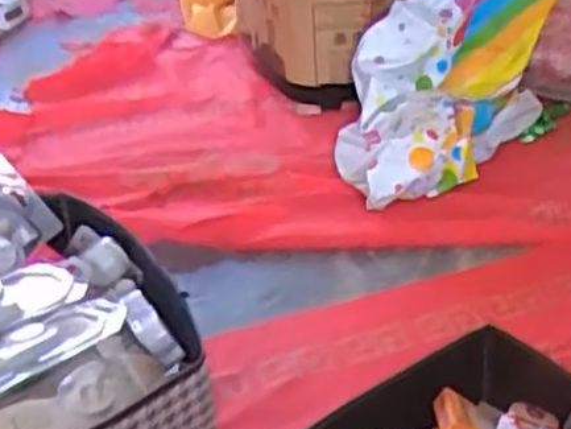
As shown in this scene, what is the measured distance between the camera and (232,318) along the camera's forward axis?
1.366 metres

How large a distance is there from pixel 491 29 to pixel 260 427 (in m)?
0.945

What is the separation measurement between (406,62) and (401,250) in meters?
0.470

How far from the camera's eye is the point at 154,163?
1.789 metres

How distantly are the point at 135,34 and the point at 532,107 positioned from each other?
104.8cm

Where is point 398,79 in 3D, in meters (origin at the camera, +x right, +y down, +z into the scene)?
(0.223, -0.265, 1.731)

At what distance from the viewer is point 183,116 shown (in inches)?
75.53

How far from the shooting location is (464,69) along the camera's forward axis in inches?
67.07

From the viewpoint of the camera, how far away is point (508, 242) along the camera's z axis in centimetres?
143.2

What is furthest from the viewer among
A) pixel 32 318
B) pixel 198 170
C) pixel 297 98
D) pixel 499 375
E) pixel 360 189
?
pixel 297 98

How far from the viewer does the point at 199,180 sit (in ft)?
5.477

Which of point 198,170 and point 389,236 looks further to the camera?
point 198,170

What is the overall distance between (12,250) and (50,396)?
25.7cm

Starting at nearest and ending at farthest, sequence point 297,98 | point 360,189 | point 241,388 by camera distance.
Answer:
point 241,388 → point 360,189 → point 297,98

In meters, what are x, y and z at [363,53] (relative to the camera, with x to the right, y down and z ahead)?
(0.156, -0.322, 1.773)

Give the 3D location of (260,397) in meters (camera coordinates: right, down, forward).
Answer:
(-0.030, 0.241, 1.195)

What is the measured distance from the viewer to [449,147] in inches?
56.91

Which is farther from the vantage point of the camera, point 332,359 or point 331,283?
point 331,283

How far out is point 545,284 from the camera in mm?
1344

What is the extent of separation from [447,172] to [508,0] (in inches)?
19.02

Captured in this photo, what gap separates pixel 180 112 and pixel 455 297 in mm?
867

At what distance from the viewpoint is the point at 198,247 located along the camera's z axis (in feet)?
4.829

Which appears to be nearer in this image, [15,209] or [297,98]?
[15,209]
